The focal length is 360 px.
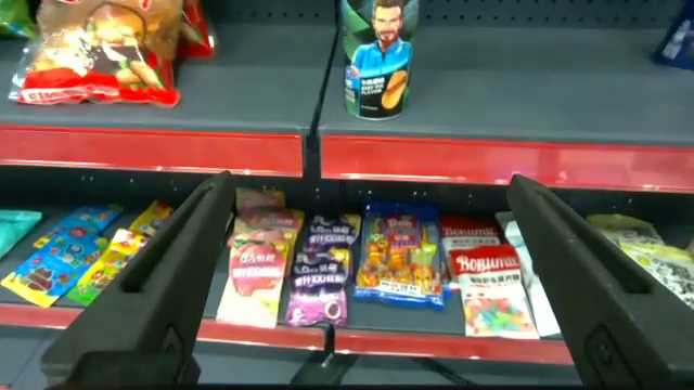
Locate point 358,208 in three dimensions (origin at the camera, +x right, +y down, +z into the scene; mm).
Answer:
(26, 13, 782)

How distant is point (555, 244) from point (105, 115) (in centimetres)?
40.8

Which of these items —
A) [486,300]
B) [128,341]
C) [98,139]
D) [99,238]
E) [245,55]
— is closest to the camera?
[128,341]

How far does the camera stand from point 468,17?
52.0 cm

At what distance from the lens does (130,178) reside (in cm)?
81.6

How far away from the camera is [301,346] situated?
0.619 meters

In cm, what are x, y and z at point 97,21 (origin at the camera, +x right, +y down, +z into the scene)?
(-25.6, -18.7, 36.2)

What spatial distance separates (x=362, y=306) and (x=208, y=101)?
42.8cm

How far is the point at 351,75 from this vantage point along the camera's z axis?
1.050 feet

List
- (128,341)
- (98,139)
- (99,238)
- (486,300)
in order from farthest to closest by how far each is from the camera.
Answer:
(99,238) > (486,300) > (98,139) > (128,341)

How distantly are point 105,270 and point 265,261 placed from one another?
12.57 inches

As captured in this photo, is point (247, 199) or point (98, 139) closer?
point (98, 139)

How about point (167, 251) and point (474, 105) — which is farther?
point (474, 105)

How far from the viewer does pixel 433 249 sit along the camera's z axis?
0.690 metres

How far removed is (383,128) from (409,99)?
64mm

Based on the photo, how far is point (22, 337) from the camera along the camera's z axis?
103.1cm

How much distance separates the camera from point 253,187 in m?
0.806

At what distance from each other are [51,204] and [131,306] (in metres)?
1.010

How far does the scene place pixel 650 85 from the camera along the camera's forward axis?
1.277 feet

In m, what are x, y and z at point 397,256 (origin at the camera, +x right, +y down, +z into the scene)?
(0.097, 0.102, 0.677)

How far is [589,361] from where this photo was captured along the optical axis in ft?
0.274

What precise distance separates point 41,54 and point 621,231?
0.996 m

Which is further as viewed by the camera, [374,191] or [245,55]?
[374,191]
